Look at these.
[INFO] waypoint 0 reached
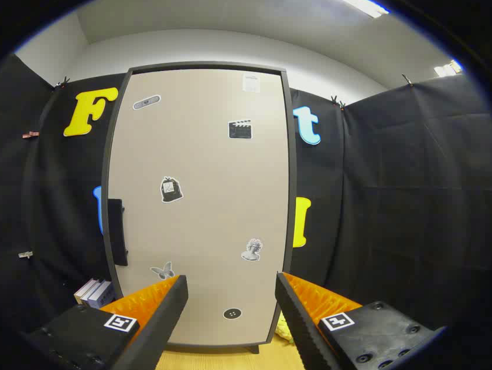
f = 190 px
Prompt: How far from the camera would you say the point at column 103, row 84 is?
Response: It's roughly 765 millimetres from the lens.

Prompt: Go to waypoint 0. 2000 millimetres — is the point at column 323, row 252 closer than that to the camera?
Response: yes

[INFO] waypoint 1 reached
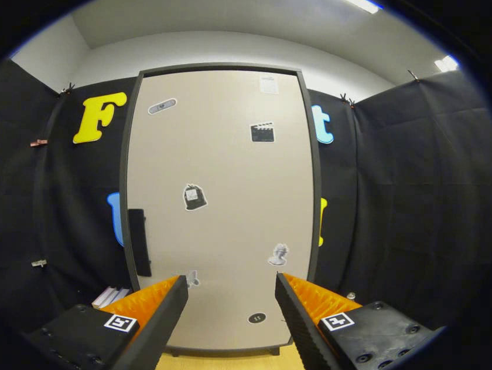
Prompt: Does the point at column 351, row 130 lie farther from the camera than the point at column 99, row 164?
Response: yes

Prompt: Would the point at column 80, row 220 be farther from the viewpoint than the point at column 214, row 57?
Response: no

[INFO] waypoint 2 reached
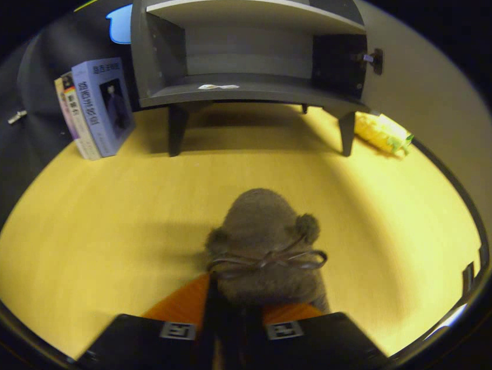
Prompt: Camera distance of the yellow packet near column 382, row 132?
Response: About 337 millimetres.

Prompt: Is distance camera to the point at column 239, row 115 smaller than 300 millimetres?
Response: no

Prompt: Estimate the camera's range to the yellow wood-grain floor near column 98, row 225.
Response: I'd say 195 millimetres.

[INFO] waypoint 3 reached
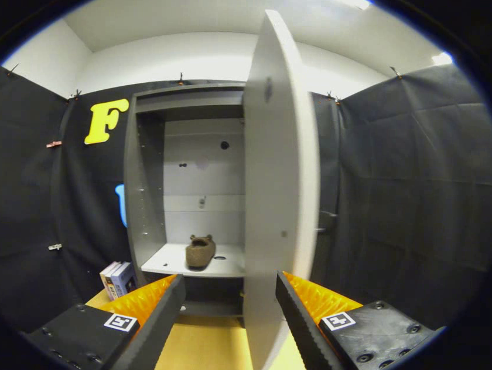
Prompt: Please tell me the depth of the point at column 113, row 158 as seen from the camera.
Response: It's about 891 millimetres away.

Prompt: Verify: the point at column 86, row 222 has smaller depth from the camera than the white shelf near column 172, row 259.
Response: no

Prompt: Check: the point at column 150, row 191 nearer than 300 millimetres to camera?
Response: no

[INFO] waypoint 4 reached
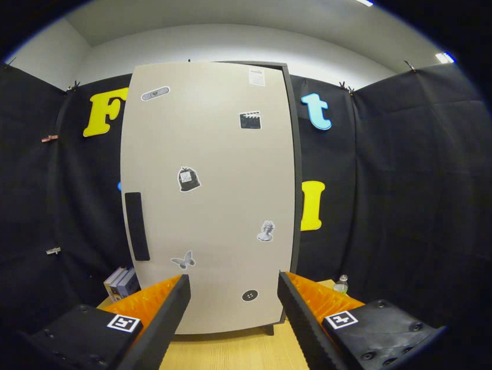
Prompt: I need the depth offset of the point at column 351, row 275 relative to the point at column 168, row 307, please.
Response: 911 millimetres behind.

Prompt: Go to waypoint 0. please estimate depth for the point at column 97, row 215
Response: Close to 742 millimetres.

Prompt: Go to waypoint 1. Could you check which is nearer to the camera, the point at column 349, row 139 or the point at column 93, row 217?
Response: The point at column 93, row 217 is the nearer one.

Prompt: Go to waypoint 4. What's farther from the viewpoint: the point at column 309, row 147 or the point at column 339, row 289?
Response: Probably the point at column 309, row 147.

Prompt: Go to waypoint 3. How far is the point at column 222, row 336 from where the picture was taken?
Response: It's about 458 millimetres away.

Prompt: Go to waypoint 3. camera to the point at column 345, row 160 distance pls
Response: That's 1128 millimetres.

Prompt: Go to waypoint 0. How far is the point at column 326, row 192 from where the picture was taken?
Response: The depth is 1044 millimetres.

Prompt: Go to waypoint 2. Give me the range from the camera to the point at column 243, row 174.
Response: 276 millimetres from the camera.

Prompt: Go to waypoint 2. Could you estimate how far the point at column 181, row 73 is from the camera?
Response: 361 millimetres or so.

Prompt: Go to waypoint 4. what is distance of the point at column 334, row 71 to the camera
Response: It's roughly 1073 millimetres from the lens.

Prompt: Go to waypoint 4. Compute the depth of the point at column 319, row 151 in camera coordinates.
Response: Maybe 1076 millimetres.

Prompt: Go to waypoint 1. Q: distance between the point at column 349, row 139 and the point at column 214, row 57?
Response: Just about 1064 millimetres.

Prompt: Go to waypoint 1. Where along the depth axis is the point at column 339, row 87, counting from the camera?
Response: Close to 1203 millimetres.

